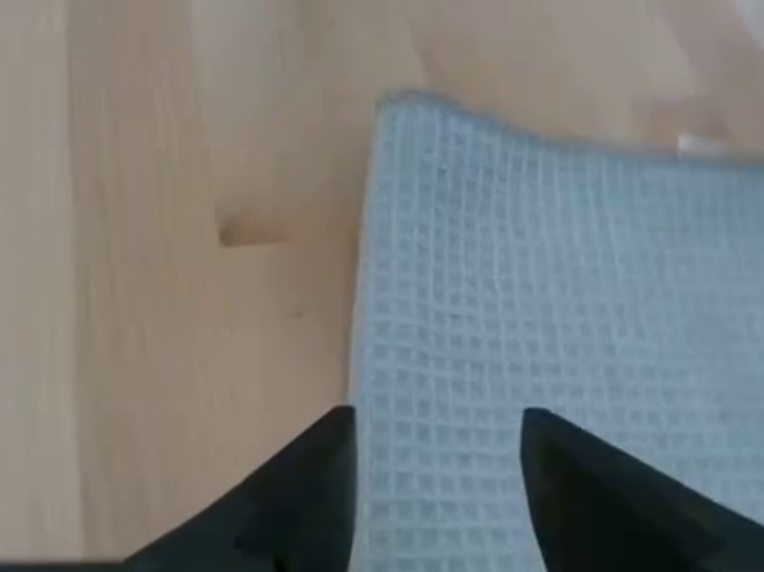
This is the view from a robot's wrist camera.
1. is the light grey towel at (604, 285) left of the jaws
no
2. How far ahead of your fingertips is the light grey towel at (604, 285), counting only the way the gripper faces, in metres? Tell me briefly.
The approach-axis offset between the TCP and the light grey towel at (604, 285) is 0.123 metres.
